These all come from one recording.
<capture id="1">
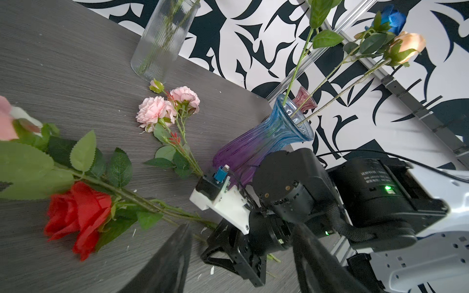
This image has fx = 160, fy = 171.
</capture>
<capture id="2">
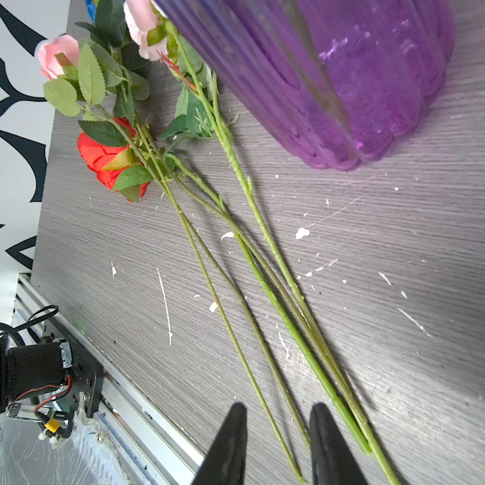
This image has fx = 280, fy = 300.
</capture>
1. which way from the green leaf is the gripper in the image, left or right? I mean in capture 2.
right
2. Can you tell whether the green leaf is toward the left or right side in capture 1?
left
